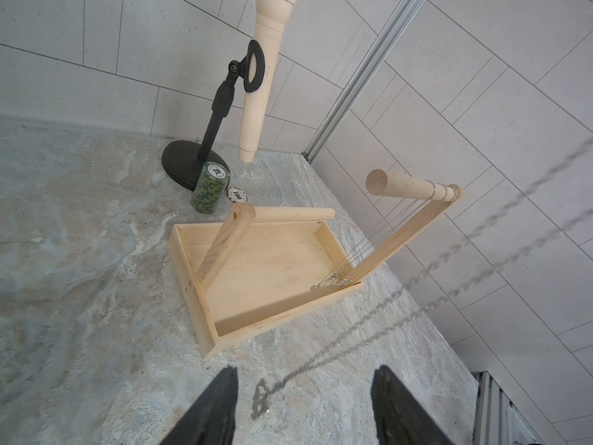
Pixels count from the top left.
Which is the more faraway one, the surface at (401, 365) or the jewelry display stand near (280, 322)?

surface at (401, 365)

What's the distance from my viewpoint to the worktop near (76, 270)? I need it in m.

0.258

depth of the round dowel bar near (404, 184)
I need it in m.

0.196

